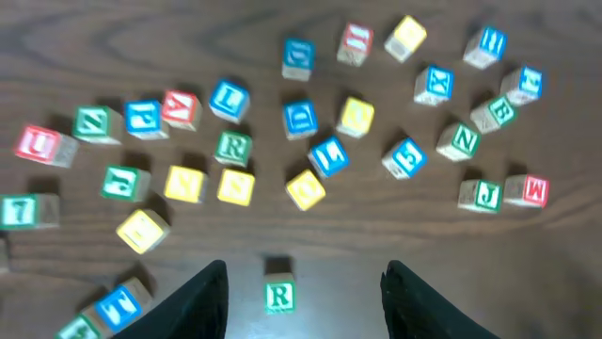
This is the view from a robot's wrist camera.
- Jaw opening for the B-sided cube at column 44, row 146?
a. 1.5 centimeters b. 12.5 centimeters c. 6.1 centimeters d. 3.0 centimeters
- d
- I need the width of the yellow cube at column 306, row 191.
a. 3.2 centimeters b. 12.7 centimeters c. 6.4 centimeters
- a
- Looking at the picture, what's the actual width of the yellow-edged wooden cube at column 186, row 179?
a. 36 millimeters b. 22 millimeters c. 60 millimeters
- a
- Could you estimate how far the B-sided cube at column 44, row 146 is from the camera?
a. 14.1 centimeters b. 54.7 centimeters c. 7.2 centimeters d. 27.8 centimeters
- d
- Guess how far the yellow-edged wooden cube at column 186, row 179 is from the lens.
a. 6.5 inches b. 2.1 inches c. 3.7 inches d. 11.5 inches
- d
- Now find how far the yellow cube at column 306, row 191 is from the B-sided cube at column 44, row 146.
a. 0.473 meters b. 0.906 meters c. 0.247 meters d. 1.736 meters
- c
